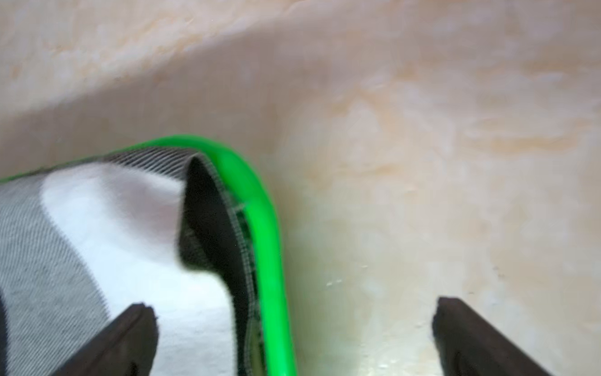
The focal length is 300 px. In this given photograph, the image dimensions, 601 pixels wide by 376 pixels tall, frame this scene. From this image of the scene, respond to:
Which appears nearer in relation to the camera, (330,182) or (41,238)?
(41,238)

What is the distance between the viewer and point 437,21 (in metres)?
0.230

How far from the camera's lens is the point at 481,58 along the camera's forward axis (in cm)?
22.4

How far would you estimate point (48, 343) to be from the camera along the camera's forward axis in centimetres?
19.0

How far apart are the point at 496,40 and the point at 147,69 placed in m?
0.315

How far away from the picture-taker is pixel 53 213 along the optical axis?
6.78 inches

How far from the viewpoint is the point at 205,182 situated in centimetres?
16.6

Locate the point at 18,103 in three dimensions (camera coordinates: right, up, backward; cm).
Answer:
(-34.4, 9.7, -34.7)

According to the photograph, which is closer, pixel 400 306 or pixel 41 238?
pixel 41 238

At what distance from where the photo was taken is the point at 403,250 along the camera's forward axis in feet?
0.784

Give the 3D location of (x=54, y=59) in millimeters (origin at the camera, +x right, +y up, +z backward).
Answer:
(-291, 142, -333)

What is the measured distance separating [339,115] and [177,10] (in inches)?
7.81

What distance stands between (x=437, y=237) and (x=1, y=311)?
0.976 feet

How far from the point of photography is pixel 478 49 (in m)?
0.224

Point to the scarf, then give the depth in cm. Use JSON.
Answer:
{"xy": [44, 244], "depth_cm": 17.8}

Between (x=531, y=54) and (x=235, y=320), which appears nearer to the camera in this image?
(x=235, y=320)

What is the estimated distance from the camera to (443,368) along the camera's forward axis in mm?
100

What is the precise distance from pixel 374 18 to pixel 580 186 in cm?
18.3
